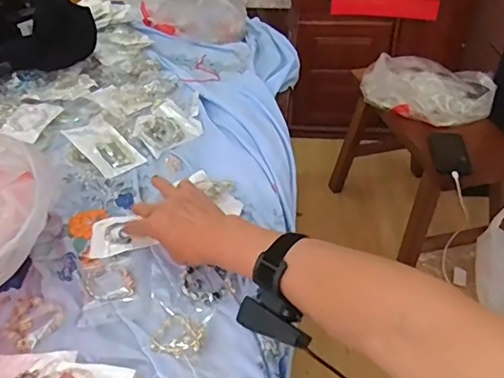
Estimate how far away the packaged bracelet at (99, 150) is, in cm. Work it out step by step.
Edge pixels: (61, 131), (146, 160)
Physical span ≈ 14.5 cm
Apparent span = √((146 - 61)² + (160 - 131)²) = 90 px
Focal length ≈ 490 px
Distance from the camera = focal length · physical span / apparent span = 490 · 14.5 / 90 = 78.9 cm
